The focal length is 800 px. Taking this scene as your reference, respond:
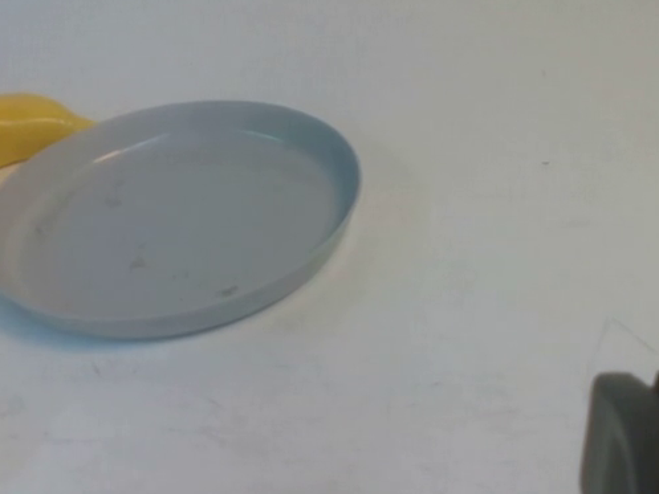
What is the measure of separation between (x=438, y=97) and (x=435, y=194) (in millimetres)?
114

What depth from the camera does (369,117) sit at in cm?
50.5

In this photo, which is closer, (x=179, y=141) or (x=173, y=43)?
(x=179, y=141)

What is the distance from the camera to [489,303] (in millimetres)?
354

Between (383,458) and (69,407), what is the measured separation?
13.0 centimetres

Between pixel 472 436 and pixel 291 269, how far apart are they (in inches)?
4.42

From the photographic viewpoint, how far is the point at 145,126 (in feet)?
1.617

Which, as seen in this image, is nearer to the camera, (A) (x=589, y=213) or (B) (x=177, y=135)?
(A) (x=589, y=213)

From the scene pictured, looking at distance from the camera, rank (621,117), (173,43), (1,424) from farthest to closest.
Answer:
(173,43)
(621,117)
(1,424)

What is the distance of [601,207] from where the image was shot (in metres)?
0.406

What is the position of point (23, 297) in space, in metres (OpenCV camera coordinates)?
(-0.142, 0.024, 0.378)

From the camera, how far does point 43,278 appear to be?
39.1cm

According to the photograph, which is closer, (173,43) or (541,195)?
(541,195)

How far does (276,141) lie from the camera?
480 millimetres

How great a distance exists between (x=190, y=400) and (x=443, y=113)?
262mm

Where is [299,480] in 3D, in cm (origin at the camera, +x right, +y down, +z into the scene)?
(-1.1, 8.4, 28.6)

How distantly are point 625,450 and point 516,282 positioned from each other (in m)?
0.271

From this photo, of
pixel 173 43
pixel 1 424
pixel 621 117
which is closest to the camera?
pixel 1 424

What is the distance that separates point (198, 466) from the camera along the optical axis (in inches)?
11.61

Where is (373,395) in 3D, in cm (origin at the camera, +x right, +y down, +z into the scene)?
(1.7, 5.9, 31.6)

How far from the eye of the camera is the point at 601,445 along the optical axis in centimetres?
11.1

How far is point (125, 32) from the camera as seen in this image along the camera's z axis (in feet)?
2.145

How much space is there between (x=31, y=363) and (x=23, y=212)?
11.2 centimetres
